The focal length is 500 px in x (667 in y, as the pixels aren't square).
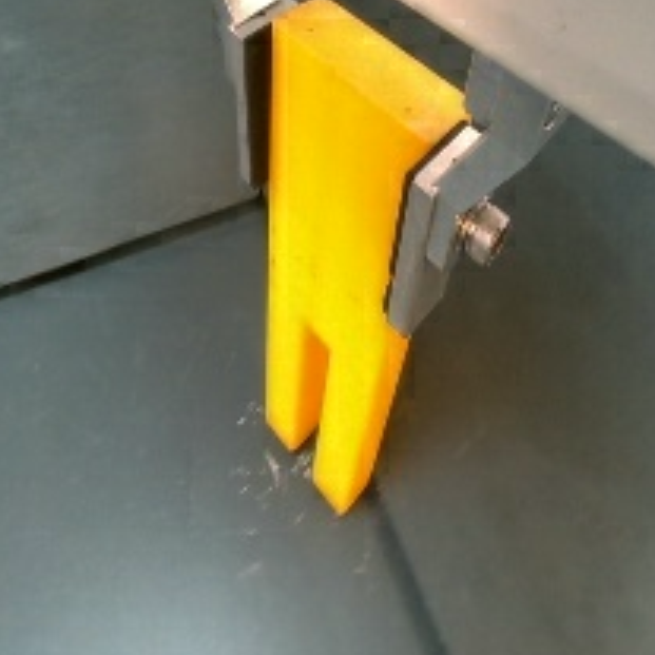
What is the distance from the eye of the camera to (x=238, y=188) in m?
0.308

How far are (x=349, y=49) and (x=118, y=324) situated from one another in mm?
198

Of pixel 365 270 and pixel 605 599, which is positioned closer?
pixel 365 270

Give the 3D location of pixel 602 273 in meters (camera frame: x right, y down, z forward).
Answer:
(0.100, -0.015, 0.185)

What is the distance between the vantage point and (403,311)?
12.9cm

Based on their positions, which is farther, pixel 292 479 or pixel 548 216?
pixel 292 479

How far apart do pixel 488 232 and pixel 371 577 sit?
151mm

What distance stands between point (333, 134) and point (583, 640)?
0.149 m

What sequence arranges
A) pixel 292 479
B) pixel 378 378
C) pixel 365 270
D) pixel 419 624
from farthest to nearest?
pixel 292 479
pixel 419 624
pixel 378 378
pixel 365 270

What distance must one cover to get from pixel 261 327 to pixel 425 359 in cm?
9.8

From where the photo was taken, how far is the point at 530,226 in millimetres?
204

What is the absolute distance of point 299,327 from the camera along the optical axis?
0.187 m

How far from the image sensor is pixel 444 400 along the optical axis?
0.213 meters

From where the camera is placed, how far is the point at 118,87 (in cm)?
27.8

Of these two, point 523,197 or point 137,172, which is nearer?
point 523,197

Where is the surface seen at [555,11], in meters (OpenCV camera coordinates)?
(0.030, -0.031, 0.065)

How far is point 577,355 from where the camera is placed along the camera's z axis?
7.28 inches

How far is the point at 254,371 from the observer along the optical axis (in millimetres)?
263

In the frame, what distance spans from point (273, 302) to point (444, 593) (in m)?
0.110

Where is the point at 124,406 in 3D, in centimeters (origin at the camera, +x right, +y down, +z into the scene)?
(-10.4, 3.1, 24.9)

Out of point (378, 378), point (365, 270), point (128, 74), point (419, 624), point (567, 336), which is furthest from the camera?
point (128, 74)

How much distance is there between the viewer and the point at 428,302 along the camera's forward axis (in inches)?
5.11

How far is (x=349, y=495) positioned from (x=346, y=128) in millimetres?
133
